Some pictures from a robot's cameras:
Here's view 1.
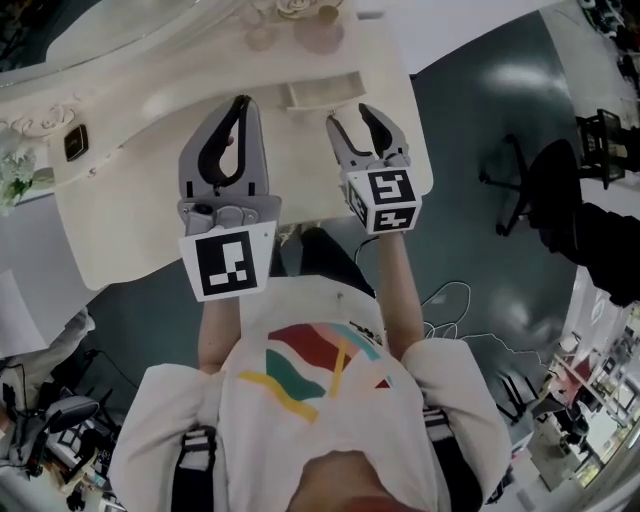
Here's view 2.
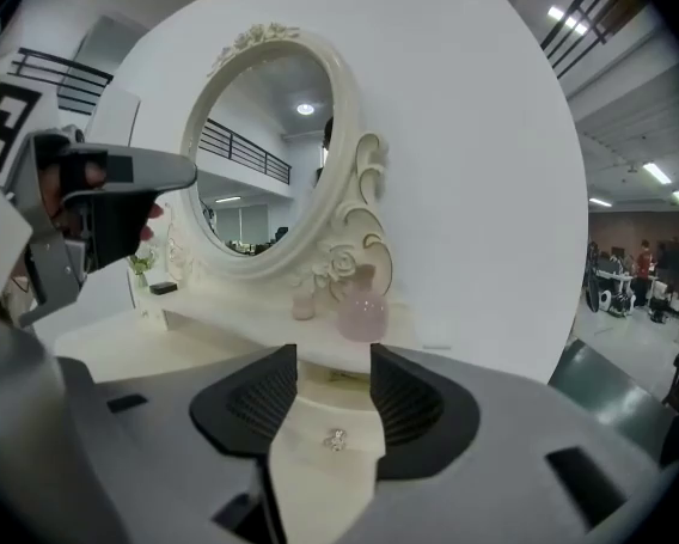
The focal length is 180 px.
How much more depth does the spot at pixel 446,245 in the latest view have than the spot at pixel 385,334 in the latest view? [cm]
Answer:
4.4 cm
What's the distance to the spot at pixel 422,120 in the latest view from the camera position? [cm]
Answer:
24.8 cm
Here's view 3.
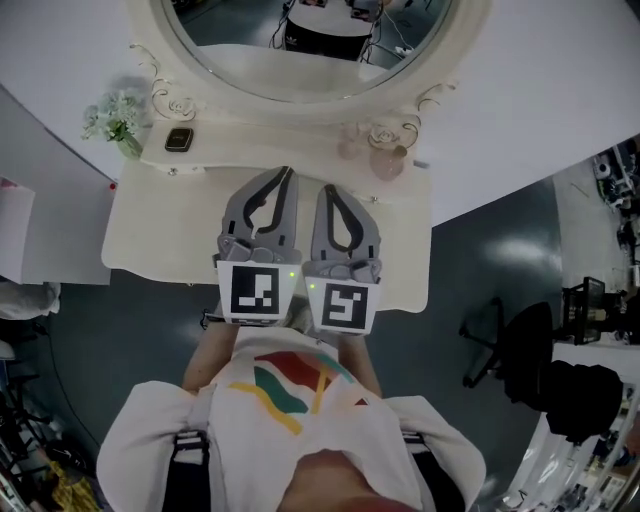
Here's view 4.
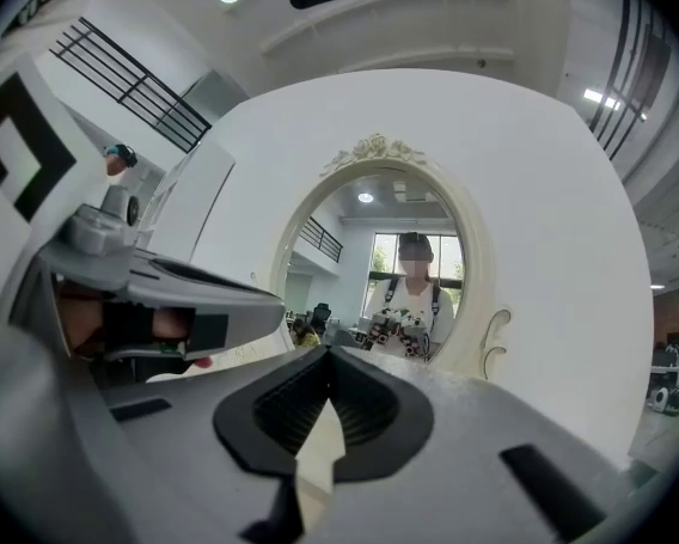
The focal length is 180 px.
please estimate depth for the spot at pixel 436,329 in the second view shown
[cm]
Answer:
34.0 cm
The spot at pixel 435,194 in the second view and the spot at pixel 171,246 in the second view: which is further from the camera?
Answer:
the spot at pixel 171,246 in the second view
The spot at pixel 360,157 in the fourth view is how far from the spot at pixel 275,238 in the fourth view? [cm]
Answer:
33.4 cm
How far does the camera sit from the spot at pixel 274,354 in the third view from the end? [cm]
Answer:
9.6 cm
